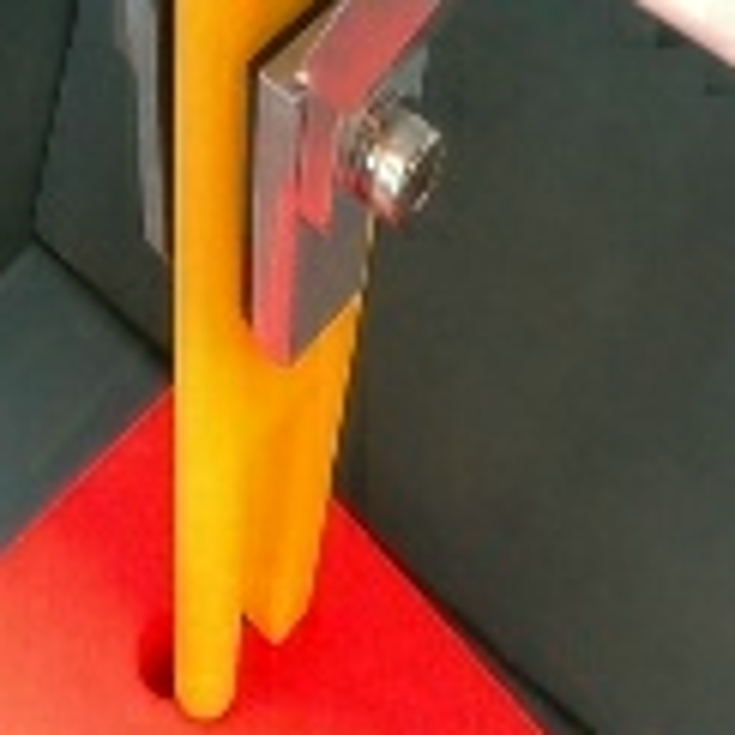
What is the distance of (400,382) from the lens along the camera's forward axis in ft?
0.978

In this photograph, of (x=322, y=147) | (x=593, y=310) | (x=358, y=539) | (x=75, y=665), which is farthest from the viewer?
(x=593, y=310)

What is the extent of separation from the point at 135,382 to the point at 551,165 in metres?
0.146

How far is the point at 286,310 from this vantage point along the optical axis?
13.9 centimetres

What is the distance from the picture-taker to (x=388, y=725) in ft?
0.752

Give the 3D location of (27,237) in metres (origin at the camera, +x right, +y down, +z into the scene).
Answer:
(-0.128, -0.037, 0.342)

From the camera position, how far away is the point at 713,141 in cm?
26.6

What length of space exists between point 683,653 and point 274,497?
0.138 m

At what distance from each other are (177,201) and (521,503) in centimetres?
17.3

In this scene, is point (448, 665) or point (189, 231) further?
point (448, 665)

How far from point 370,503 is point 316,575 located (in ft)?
0.193

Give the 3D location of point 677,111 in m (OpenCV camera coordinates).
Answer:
(0.081, -0.051, 0.269)

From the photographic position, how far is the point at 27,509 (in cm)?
29.4

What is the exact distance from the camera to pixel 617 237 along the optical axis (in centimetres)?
27.5

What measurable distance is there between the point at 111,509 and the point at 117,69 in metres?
0.136

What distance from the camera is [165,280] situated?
324mm

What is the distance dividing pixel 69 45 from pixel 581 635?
228 mm

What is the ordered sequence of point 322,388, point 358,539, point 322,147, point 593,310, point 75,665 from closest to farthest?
point 322,147, point 322,388, point 75,665, point 358,539, point 593,310

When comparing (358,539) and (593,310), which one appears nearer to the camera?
(358,539)

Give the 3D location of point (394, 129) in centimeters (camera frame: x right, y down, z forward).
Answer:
(0.3, -2.2, 12.1)

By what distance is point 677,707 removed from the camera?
0.904 feet

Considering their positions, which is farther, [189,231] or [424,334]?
[424,334]

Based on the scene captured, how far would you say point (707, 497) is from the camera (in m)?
0.271
